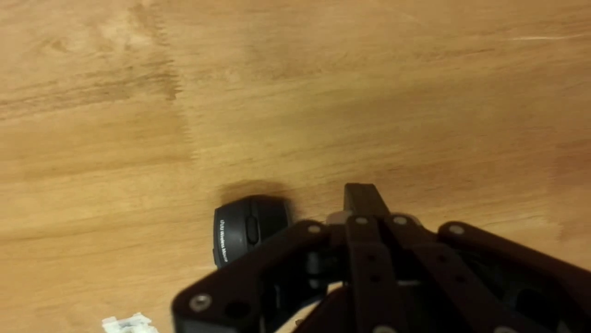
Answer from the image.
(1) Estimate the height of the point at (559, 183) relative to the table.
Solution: approximately 0 mm
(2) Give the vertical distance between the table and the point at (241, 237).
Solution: approximately 32 mm
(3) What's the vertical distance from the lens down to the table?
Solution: approximately 233 mm
